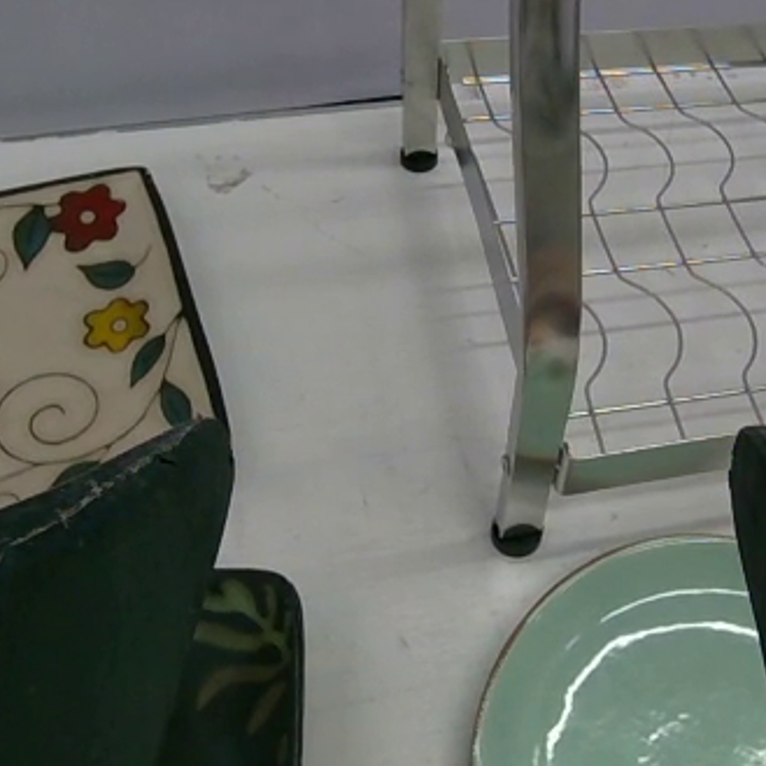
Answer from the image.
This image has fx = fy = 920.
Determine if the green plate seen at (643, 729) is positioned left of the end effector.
No.
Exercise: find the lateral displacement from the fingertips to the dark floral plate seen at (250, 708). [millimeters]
left by 92
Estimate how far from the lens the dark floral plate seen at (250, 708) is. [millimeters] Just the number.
342
